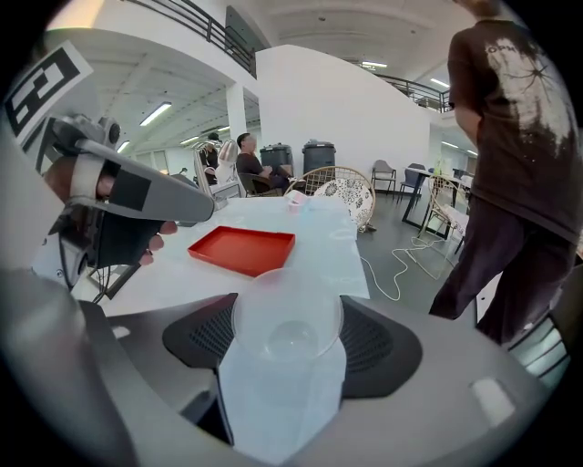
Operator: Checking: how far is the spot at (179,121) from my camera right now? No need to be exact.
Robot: 2.9 m.
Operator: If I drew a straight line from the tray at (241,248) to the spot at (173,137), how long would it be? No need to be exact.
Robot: 6.6 m.
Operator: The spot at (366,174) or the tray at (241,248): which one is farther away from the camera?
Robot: The spot at (366,174).
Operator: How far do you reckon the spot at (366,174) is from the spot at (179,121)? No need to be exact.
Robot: 5.4 m.
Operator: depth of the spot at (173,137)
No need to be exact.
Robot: 3.7 m.
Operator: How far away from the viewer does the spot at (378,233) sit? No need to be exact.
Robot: 1.4 m.
